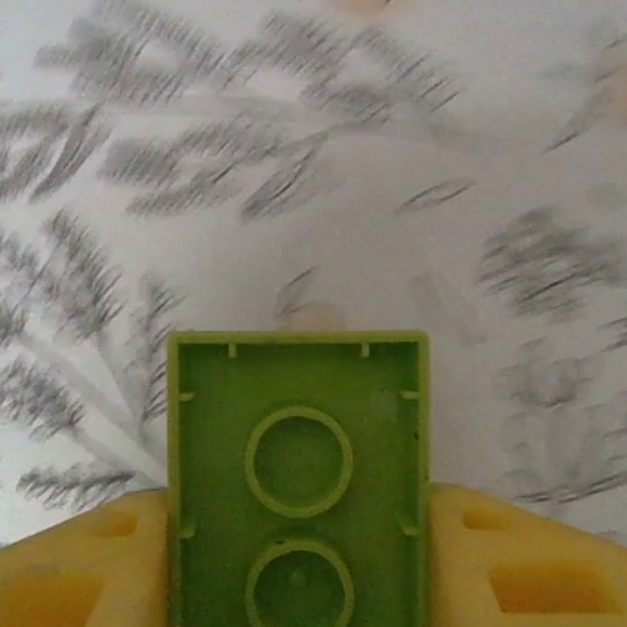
The gripper-frame move from the fingertips to the lime brick at [298, 513] is 0.0 centimetres right, 1.1 centimetres up and 0.9 centimetres back.
